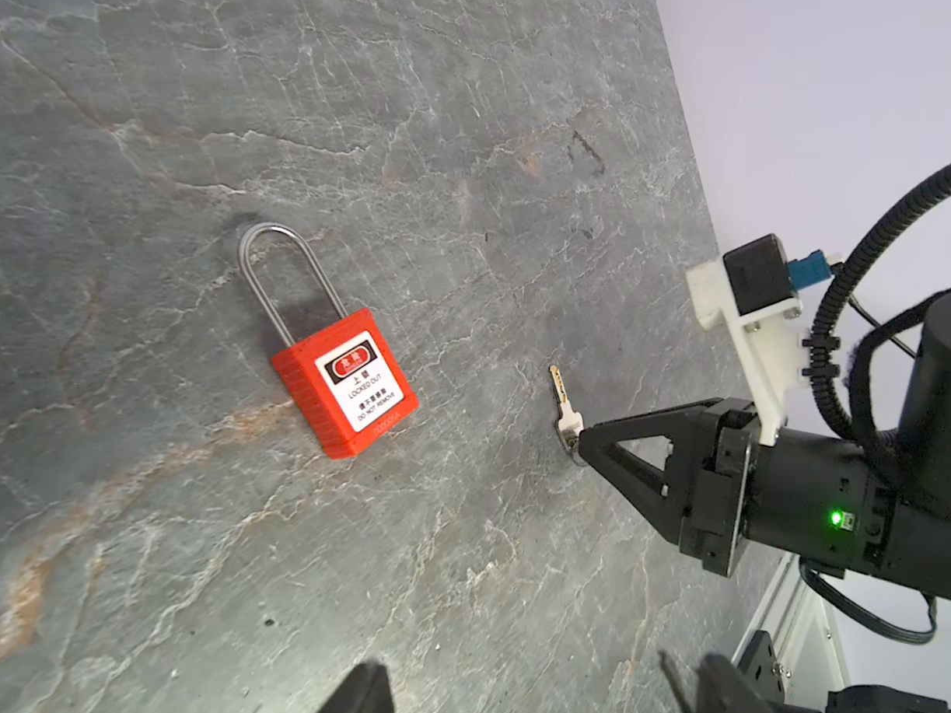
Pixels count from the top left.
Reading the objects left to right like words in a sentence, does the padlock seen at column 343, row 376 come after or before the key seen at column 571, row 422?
Before

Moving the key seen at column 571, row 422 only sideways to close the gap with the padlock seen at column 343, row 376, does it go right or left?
Left

